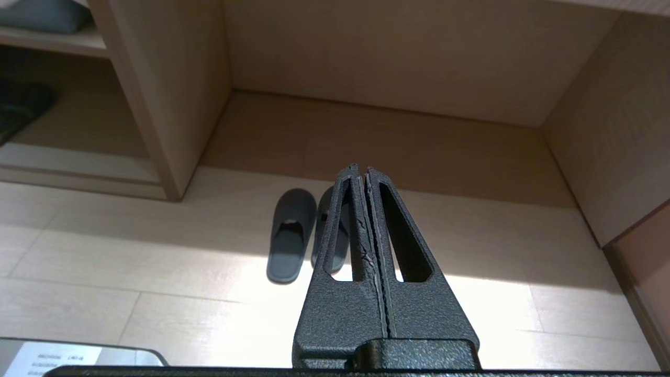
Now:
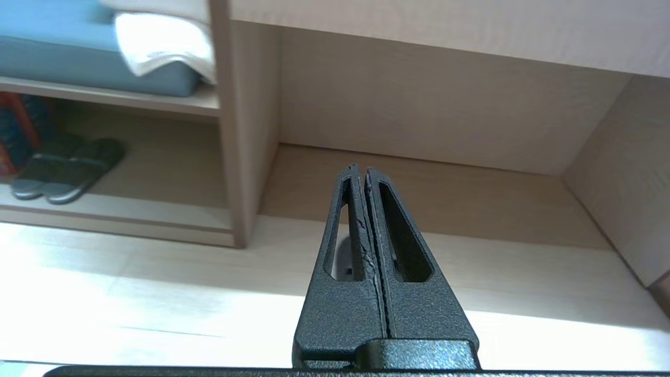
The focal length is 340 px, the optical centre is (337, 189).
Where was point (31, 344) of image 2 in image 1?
out of view
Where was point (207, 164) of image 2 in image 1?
hidden
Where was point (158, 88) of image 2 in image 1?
[36, 23]
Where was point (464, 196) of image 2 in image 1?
[426, 148]
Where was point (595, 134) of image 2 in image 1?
[576, 82]
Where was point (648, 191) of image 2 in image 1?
[619, 146]
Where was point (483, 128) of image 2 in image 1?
[452, 73]
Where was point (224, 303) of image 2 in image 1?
[152, 258]
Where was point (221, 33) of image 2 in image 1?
out of view
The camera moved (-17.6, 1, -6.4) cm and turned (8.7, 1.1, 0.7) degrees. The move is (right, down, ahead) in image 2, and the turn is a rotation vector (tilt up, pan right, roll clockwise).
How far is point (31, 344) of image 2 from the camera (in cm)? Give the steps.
In image 1: out of view, so can't triangulate
Depth: about 69.7 cm
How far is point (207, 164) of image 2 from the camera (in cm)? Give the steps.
In image 1: hidden, so can't triangulate
Depth: about 106.7 cm
